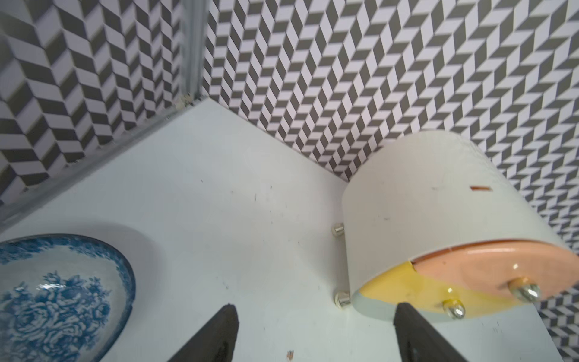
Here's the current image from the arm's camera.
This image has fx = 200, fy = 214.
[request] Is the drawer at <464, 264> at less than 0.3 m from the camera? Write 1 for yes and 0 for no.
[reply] 1
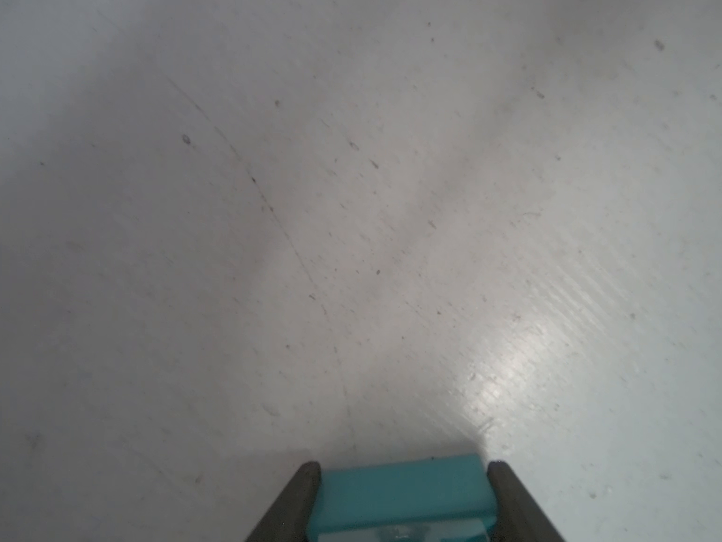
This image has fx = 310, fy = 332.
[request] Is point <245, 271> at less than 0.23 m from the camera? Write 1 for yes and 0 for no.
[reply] 1
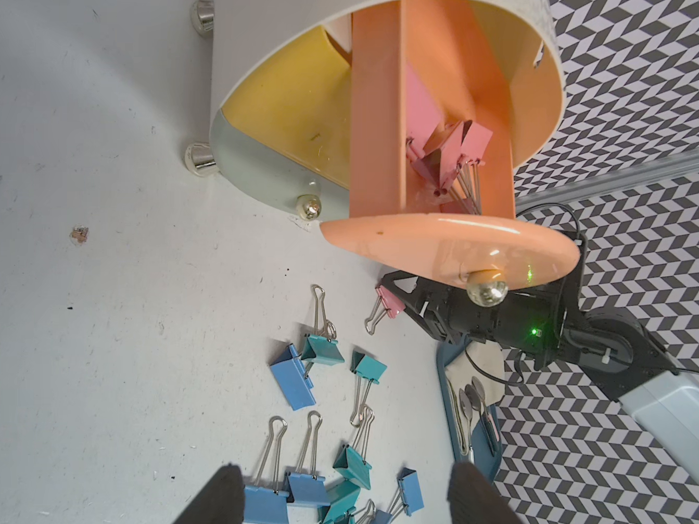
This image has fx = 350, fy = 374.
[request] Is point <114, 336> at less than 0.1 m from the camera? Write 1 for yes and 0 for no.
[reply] 0
